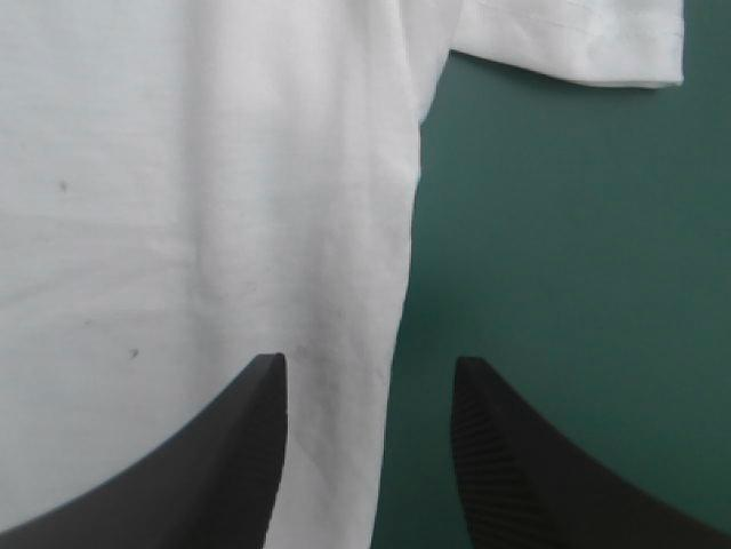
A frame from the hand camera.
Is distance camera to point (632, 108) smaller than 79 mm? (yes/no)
No
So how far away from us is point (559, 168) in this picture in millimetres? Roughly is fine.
186 mm
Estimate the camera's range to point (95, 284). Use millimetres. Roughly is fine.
178 mm
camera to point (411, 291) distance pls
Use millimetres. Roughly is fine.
185 mm
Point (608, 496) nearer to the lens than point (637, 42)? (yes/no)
Yes
